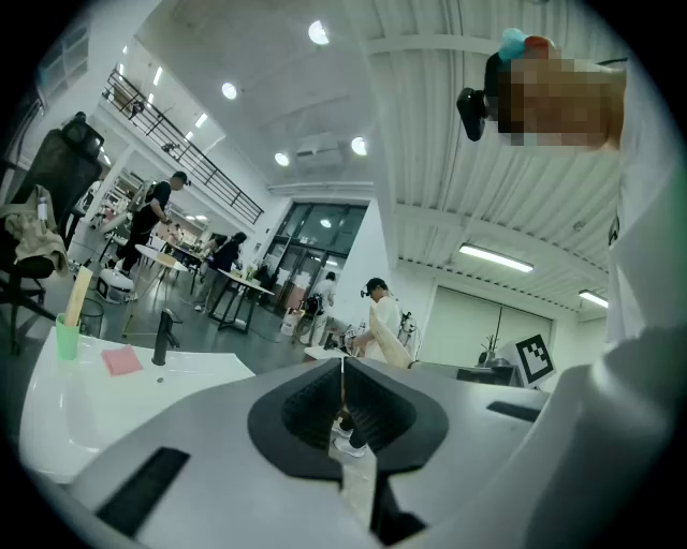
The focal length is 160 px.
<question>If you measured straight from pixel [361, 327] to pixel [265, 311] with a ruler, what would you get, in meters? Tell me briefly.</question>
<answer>Straight line: 2.89 m.</answer>
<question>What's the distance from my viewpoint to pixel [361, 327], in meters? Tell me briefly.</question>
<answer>Roughly 3.56 m from the viewpoint.</answer>
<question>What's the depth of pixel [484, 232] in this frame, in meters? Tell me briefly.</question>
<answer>Approximately 1.70 m.</answer>
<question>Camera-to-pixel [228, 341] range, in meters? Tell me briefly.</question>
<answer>Close to 1.65 m.</answer>
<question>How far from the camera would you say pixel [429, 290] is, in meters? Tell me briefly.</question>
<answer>It's about 3.40 m away.</answer>
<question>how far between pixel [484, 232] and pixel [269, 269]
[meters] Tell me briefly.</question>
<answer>Roughly 5.74 m.</answer>
